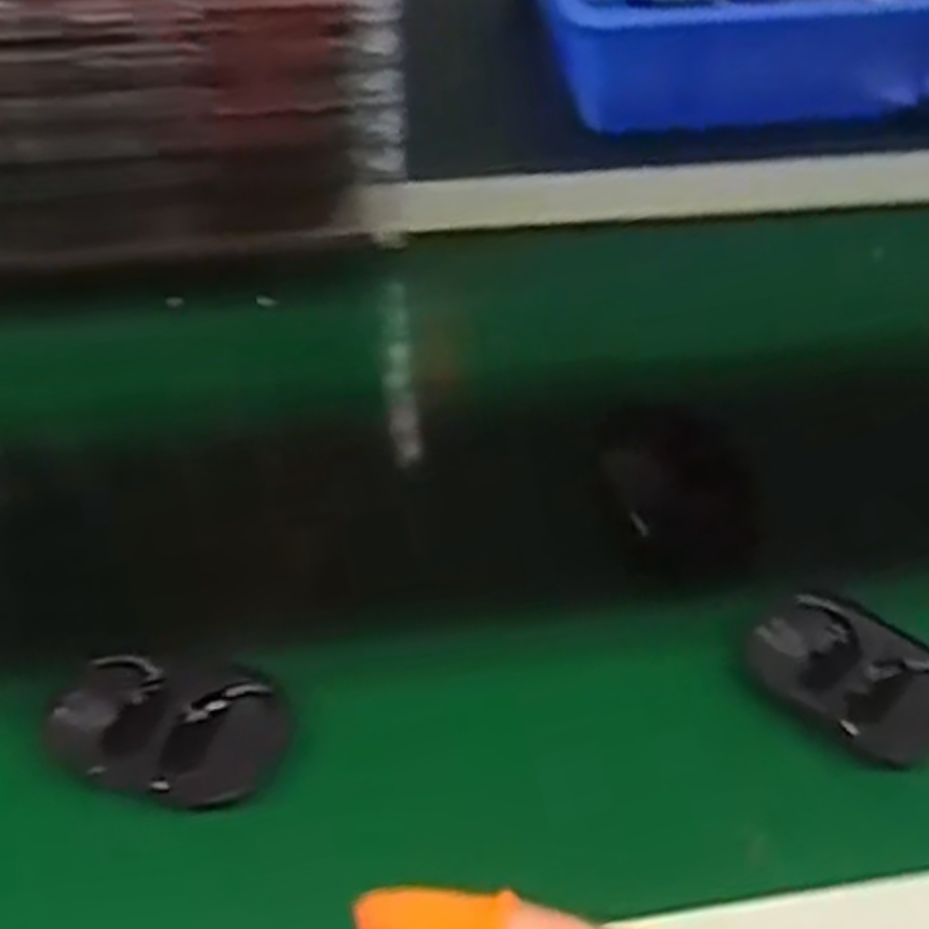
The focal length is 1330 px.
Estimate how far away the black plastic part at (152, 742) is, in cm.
48.6
